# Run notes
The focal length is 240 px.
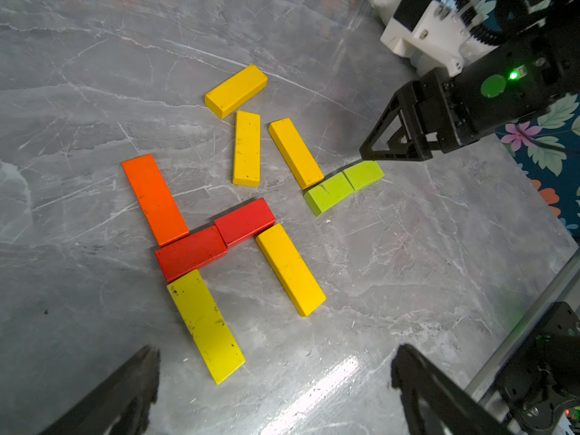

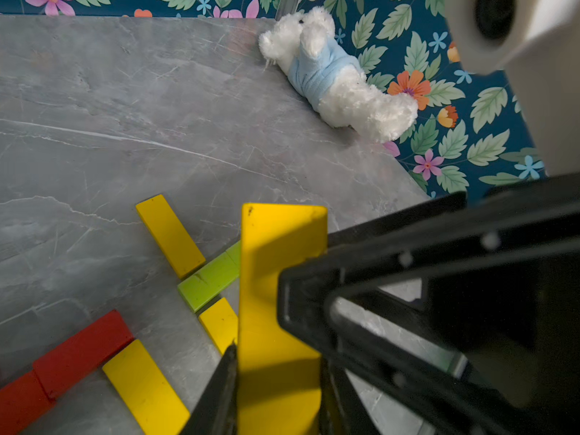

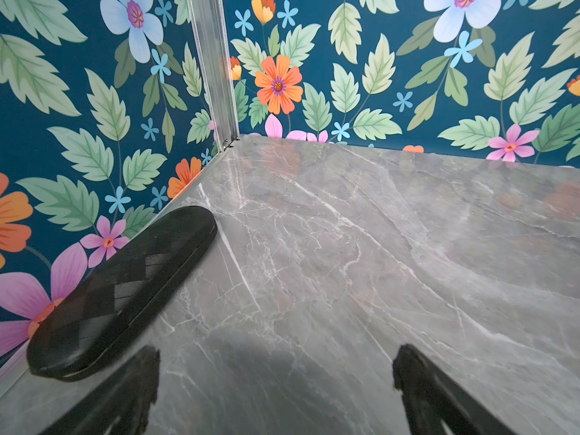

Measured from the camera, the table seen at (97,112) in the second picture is 12.0 inches away.
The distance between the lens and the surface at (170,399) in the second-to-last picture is 7.8 inches.
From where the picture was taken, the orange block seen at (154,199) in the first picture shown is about 9.1 inches away.
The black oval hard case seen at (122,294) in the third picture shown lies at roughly 6.9 inches from the camera.
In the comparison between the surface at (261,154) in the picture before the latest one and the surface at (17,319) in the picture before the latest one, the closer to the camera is the surface at (17,319) in the picture before the latest one.
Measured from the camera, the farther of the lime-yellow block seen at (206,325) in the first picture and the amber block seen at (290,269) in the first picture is the amber block.
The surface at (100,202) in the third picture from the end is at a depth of 9.0 inches.
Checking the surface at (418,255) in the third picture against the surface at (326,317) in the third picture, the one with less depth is the surface at (326,317) in the third picture.
